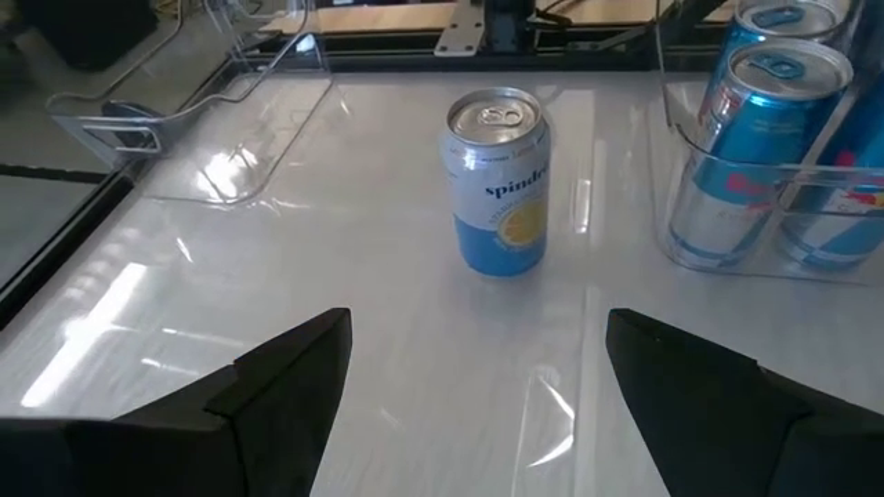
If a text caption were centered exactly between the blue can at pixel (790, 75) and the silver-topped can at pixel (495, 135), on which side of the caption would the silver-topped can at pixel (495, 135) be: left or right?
left

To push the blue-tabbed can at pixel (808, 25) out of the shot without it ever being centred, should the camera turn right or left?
left

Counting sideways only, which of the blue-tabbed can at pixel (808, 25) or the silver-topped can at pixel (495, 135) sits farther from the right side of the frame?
the silver-topped can

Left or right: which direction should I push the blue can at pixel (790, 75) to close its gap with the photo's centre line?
left

